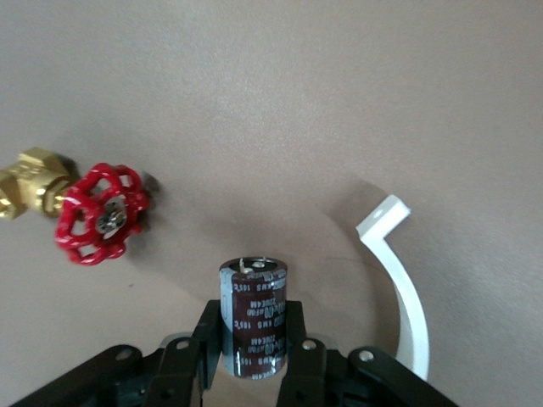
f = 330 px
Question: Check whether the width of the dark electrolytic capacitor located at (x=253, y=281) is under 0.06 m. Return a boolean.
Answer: true

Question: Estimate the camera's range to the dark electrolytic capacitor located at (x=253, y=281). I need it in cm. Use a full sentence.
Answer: The dark electrolytic capacitor located at (x=253, y=281) is at a depth of 13.5 cm.

